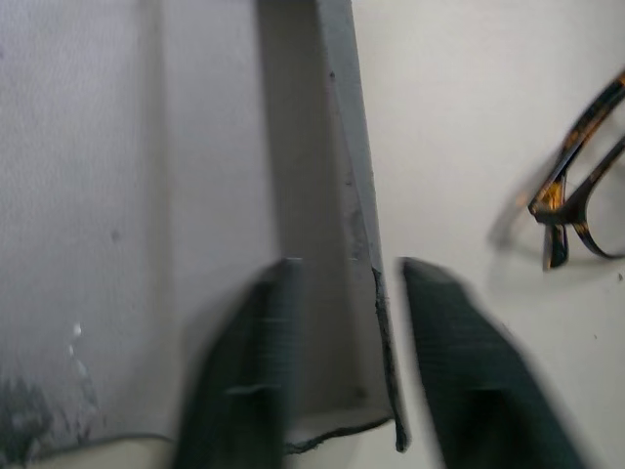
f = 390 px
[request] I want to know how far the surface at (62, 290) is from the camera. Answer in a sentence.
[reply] In this image, the depth of the surface at (62, 290) is roughly 108 mm.
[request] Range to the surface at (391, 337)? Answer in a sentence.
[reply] The distance between the lens and the surface at (391, 337) is 91 mm.
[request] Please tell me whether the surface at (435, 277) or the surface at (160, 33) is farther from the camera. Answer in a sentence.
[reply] Out of the surface at (435, 277) and the surface at (160, 33), the one further from the camera is the surface at (160, 33).
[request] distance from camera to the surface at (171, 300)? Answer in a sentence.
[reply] The surface at (171, 300) has a depth from the camera of 113 mm.
